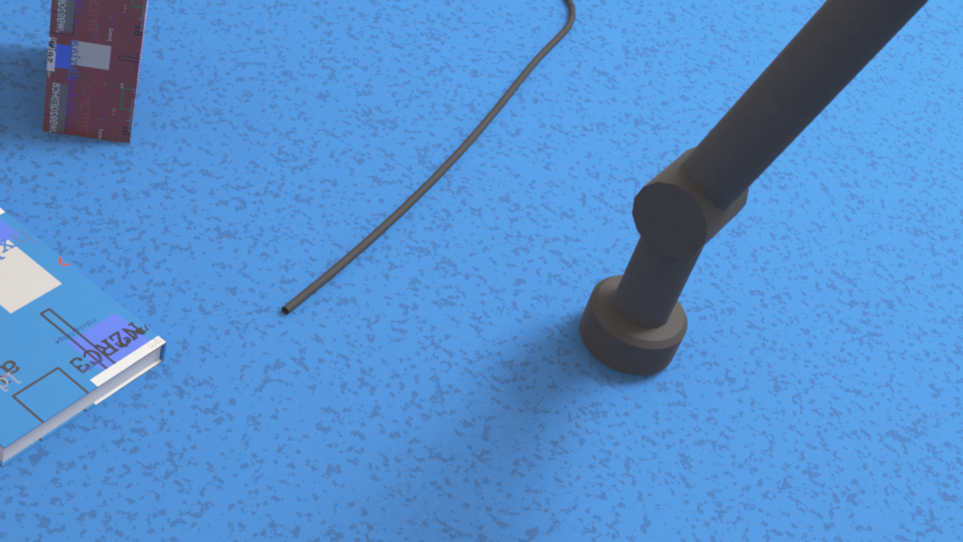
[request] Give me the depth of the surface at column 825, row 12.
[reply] 82.2 centimetres
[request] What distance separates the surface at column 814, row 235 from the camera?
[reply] 118.3 centimetres
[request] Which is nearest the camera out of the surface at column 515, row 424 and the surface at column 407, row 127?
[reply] The surface at column 515, row 424
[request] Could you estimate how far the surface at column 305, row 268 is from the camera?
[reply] 101.3 centimetres
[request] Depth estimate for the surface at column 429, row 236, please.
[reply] 106.8 centimetres
